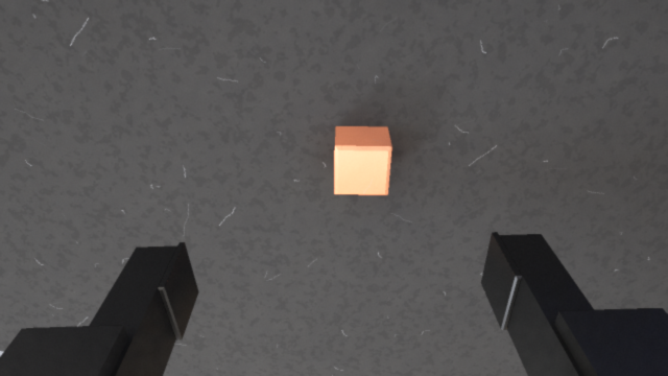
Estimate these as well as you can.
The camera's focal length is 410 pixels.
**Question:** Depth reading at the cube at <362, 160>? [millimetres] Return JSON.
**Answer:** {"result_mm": 155}

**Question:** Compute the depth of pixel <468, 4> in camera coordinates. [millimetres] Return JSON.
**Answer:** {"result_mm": 146}

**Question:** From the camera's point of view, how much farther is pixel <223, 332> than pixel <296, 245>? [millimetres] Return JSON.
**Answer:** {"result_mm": 34}

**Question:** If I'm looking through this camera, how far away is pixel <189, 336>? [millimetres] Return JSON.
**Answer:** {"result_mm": 240}

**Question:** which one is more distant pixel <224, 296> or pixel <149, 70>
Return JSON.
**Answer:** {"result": "pixel <224, 296>"}

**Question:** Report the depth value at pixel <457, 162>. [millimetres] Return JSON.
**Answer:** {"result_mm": 178}

